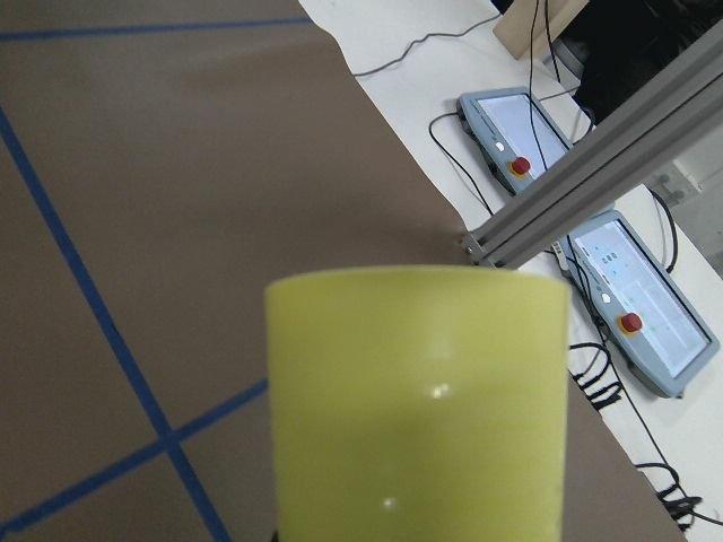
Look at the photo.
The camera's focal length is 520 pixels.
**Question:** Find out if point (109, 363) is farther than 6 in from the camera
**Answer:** Yes.

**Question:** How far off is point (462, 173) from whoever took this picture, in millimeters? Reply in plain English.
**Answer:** Looking through the camera, point (462, 173) is about 854 mm away.

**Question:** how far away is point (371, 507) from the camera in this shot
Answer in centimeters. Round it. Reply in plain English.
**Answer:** The camera sees point (371, 507) at a depth of 11 cm.

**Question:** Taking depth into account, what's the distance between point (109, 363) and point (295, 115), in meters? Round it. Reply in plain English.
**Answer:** A string stretched from point (109, 363) to point (295, 115) would measure 0.34 m.

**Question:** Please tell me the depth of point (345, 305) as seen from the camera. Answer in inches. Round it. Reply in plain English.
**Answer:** From the viewpoint of this photo, point (345, 305) is 4 in away.

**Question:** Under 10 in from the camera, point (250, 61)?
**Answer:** No.

